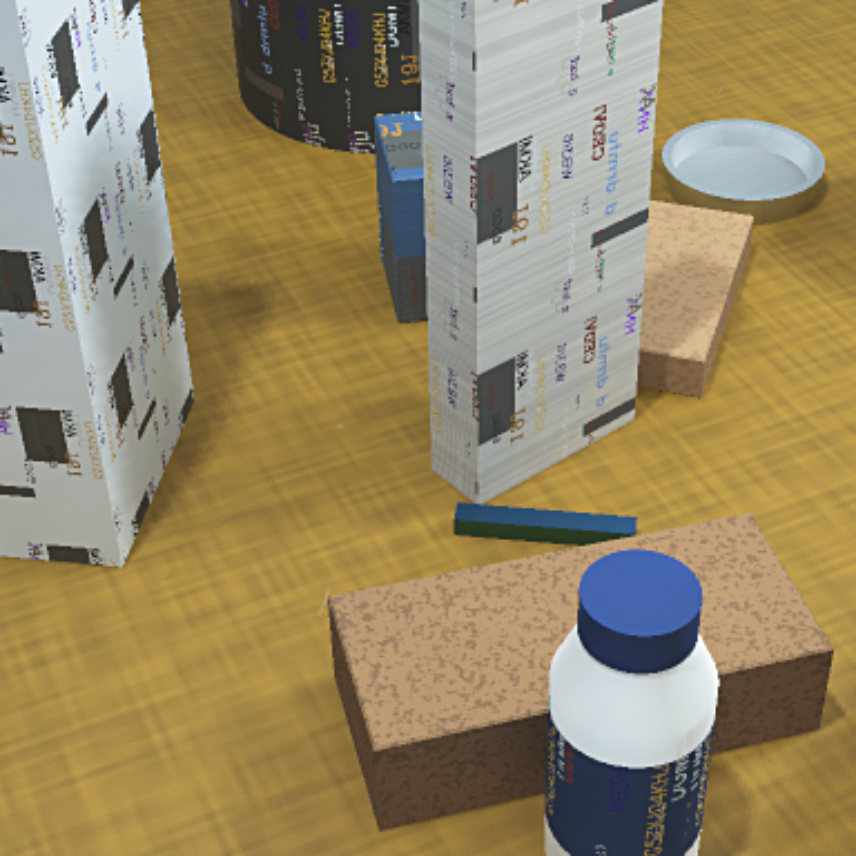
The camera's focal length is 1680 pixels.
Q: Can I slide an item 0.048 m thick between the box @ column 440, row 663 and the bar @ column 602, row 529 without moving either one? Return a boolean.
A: False
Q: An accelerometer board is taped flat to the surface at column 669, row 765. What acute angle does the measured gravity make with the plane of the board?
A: 1 degree
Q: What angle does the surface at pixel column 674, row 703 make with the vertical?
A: 24 degrees
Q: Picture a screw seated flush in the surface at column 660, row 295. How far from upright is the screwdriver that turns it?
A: 0 degrees
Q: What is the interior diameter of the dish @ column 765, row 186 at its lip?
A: 0.063 m
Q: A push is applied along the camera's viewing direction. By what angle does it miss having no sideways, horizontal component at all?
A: 51 degrees
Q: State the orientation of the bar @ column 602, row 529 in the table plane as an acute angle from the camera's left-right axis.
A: 9 degrees
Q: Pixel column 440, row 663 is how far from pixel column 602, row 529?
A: 0.105 m
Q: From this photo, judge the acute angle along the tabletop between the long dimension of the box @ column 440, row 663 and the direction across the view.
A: 14 degrees
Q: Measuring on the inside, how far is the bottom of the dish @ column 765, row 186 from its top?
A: 0.011 m
